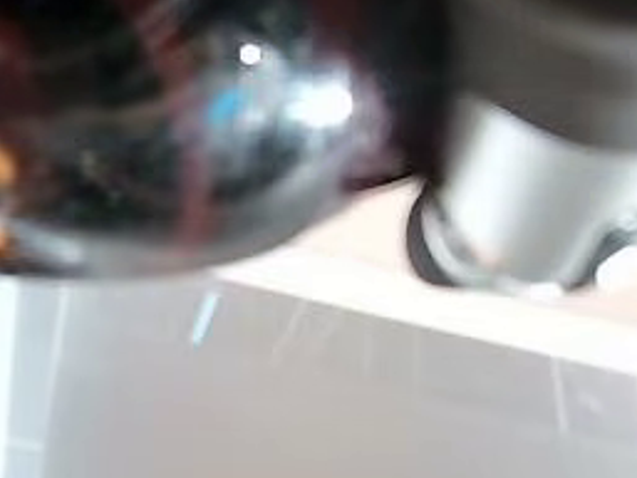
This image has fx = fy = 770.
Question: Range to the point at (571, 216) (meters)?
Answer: About 0.089 meters from the camera.

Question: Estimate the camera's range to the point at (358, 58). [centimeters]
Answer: About 8.1 centimeters.

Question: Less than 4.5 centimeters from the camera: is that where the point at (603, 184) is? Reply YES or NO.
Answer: NO

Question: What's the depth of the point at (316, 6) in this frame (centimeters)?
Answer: The point at (316, 6) sits about 7.8 centimeters away.

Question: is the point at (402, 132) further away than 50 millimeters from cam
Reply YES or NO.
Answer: YES

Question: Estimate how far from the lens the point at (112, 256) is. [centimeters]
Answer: 8.7 centimeters.

